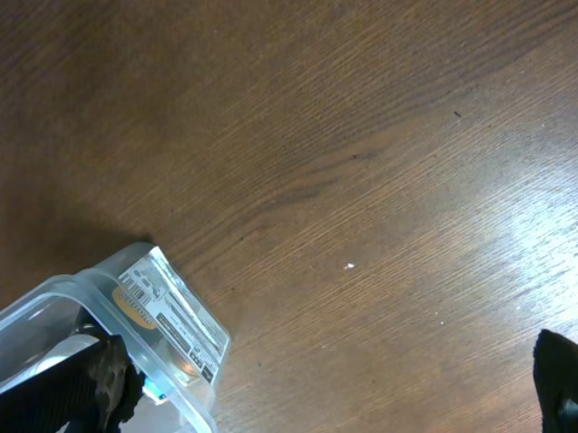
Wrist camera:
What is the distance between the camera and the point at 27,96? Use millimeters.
283 millimeters
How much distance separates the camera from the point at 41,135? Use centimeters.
29.0 centimeters
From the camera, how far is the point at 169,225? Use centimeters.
29.9 centimeters
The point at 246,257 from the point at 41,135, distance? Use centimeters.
17.0 centimeters
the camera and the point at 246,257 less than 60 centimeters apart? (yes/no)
yes
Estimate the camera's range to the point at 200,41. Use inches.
10.3 inches
